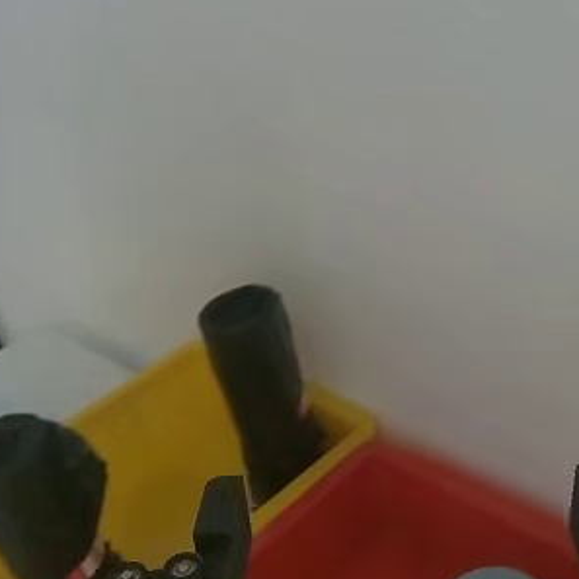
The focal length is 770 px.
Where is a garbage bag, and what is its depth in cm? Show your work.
Location: (41, 515)
Endpoints: (2, 560), (104, 499)
Size in pixels = √((104 - 2)² + (560 - 499)²) = 119 px
Real size ≈ 5.2 cm
Distance from the camera = focal length × real size / size in pixels = 770 × 5.2 / 119 = 33.6 cm
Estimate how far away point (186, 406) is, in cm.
55.2
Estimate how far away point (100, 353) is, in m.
0.712
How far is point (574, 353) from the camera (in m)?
0.350
